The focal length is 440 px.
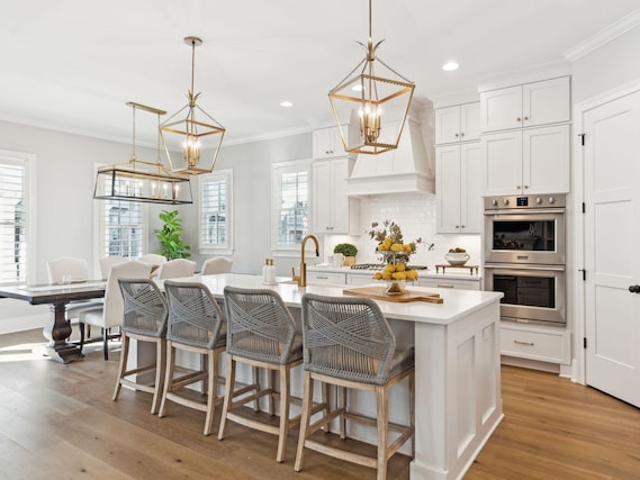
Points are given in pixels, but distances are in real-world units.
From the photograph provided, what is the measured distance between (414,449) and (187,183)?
6.50 meters

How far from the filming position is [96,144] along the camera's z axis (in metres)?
6.69

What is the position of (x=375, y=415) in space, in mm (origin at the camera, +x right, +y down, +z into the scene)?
(344, 1092, 2707)

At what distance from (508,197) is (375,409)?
268 centimetres

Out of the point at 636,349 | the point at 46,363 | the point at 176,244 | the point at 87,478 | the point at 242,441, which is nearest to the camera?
the point at 87,478

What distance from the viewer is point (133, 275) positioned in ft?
14.5

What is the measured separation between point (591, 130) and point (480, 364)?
239 centimetres

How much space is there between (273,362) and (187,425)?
3.10 feet

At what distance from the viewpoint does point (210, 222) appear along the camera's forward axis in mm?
7544

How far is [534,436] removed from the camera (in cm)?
279

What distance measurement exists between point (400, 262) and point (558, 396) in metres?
2.05

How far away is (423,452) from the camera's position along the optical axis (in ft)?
7.31

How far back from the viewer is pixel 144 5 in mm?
3030

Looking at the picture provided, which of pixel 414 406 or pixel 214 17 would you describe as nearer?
pixel 414 406

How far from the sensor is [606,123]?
11.6ft

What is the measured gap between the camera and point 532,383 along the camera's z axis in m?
3.84

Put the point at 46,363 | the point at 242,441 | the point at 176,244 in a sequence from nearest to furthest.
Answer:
the point at 242,441
the point at 46,363
the point at 176,244

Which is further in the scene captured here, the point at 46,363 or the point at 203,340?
the point at 46,363

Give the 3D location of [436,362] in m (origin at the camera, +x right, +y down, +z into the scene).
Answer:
(0.59, 0.62, 2.20)

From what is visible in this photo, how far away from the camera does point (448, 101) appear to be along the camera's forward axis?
4.91 m

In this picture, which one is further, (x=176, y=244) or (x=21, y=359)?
(x=176, y=244)

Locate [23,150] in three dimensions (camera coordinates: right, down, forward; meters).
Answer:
(-4.02, -1.22, 5.92)

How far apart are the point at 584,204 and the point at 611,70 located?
43.1 inches
